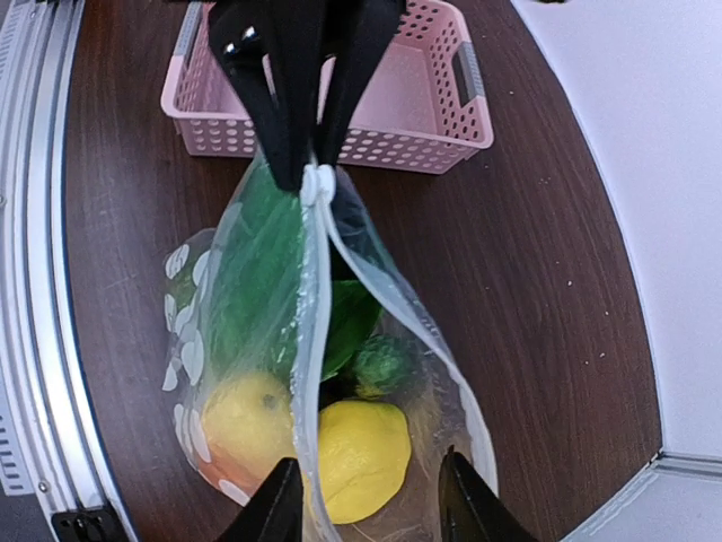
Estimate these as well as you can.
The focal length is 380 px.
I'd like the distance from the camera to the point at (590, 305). It's roughly 17.6 in from the lens.
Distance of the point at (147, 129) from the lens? The depth is 12.6 in.
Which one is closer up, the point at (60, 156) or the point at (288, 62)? The point at (288, 62) is nearer.
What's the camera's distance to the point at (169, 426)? About 10.9 in from the camera.
